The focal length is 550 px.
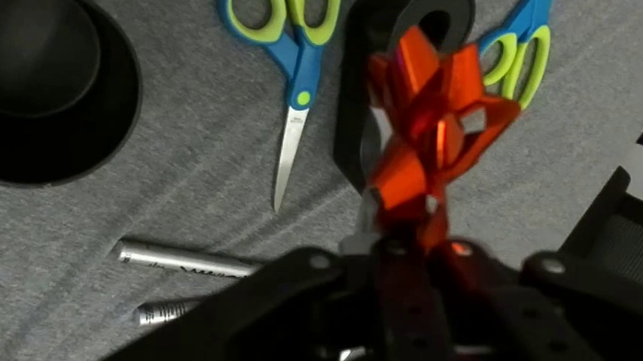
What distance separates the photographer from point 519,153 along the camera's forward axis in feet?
1.84

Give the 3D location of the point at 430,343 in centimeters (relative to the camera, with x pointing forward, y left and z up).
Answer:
(9.0, -1.7, -2.6)

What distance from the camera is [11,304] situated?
357 mm

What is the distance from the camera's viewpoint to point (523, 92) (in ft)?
1.67

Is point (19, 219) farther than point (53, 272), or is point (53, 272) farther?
point (53, 272)

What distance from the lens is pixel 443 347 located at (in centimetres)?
8.8

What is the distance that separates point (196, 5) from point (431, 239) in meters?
0.25

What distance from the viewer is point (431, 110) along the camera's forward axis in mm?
131

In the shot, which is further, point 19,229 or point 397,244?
point 19,229

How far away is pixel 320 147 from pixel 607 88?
34.6 centimetres

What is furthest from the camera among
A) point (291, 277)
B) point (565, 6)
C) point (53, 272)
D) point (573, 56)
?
point (573, 56)

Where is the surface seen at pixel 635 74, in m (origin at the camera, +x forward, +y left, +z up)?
(0.599, -0.334, 0.114)

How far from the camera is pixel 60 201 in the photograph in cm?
34.4

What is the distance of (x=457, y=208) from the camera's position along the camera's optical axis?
548 millimetres

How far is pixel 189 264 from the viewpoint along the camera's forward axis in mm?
405

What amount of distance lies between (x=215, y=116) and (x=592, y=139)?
44.0 cm

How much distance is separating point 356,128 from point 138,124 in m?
0.15
